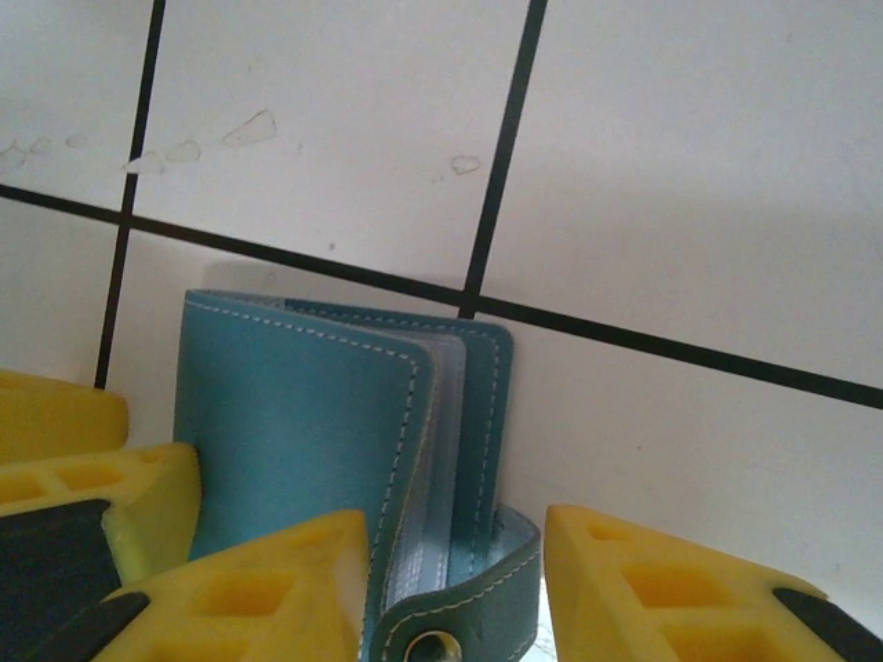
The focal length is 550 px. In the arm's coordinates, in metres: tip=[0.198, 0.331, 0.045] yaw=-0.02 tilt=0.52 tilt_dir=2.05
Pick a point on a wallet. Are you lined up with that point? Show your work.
Wallet: at (295, 442)
Going straight down, the gripper lands at: (485, 492)
Error right in the picture ≈ -0.037 m
Error up in the picture ≈ 0.012 m
Picture right, in the arm's axes = (cos(yaw), sin(yaw)) = (cos(-0.02), sin(-0.02)) = (1.000, -0.020)
Picture up, in the arm's axes = (-sin(yaw), cos(yaw)) = (0.020, 1.000)
Move = error right * picture right + error up * picture up = -0.037 * (1.000, -0.020) + 0.012 * (0.020, 1.000) = (-0.037, 0.013) m
Target = tip + move = (0.198, 0.331) + (-0.037, 0.013) = (0.161, 0.344) m
Distance to move = sqrt((-0.037)^2 + 0.013^2) = 0.039 m
Lined up (within 0.02 m)? 0.039 >= 0.02, so no
